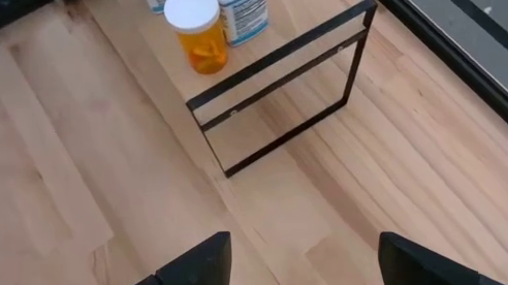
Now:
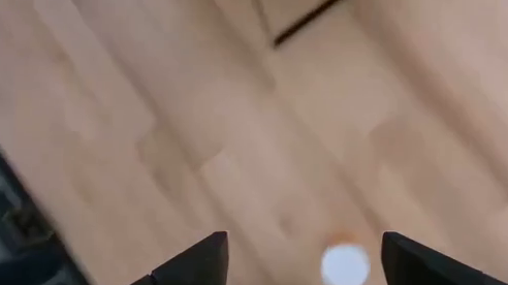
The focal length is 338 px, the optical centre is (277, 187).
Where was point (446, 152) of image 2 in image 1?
[374, 270]
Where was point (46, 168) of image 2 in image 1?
out of view
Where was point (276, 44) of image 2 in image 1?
[228, 175]
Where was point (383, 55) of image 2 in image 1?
[317, 187]
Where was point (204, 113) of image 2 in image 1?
[160, 230]
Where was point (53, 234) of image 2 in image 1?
out of view
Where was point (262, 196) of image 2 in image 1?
out of view
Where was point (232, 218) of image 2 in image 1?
out of view
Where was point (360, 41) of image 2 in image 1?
[298, 175]
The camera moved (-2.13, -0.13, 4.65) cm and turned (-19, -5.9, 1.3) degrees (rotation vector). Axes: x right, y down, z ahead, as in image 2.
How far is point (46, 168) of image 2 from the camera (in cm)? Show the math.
In image 1: out of view, so can't triangulate
Estimated depth ≈ 42.9 cm
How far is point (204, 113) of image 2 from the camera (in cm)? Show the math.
In image 1: (160, 230)
Lens distortion: small
Corrected for the turn = (160, 230) rotated by (19, 5.9, -1.3) degrees = (197, 119)
Shift in x = 197 − 204 = -7 px, too small to triangulate
Estimated depth ≈ 39.8 cm
